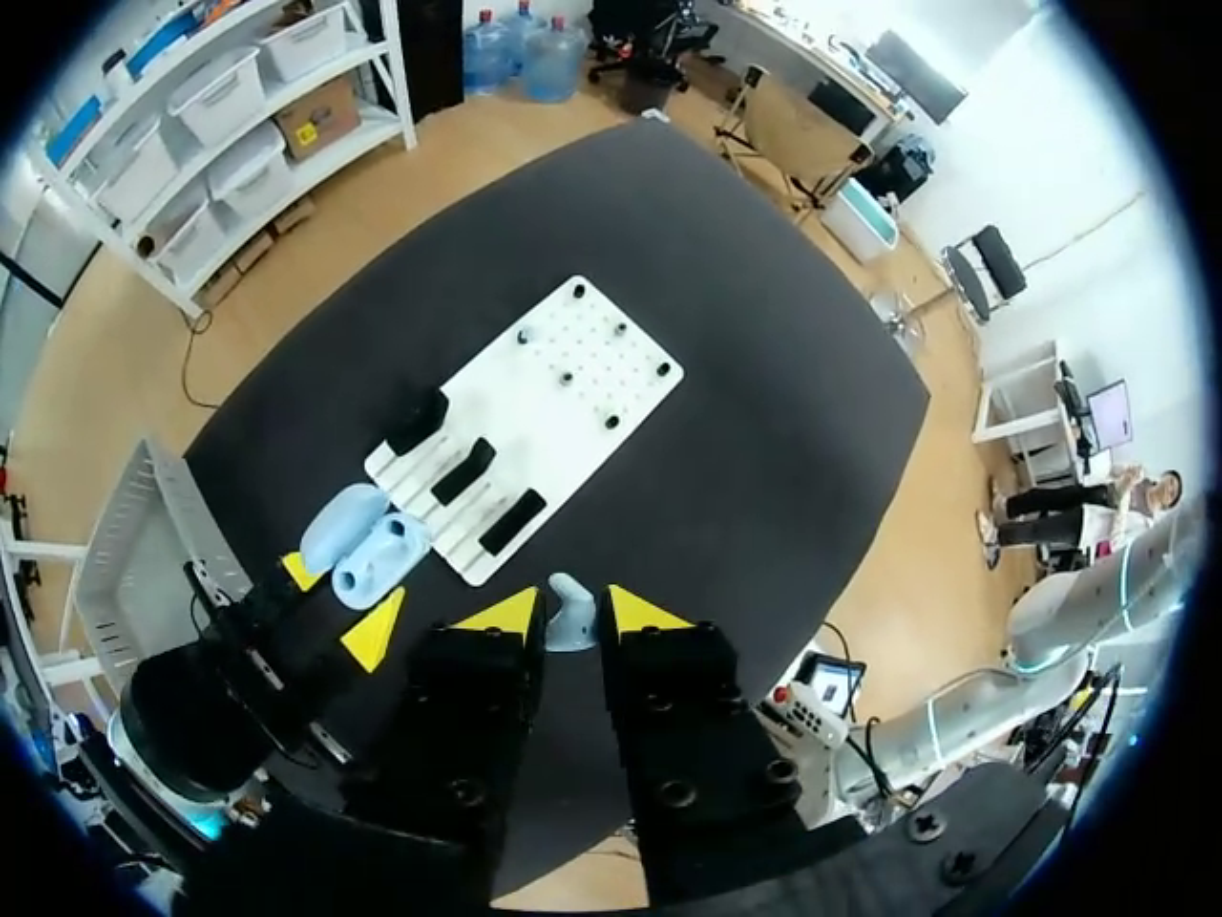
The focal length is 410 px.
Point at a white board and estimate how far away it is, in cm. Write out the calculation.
Position in the image: (558, 392)
Edges: (467, 365), (583, 484)
Size in pixels = √((583 - 467)² + (484 - 365)²) = 166 px
Real size ≈ 15.9 cm
Distance = focal length · real size / size in pixels = 410 · 15.9 / 166 = 39.3 cm
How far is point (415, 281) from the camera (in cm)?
38.8
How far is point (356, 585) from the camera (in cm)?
14.3
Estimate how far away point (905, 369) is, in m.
0.496
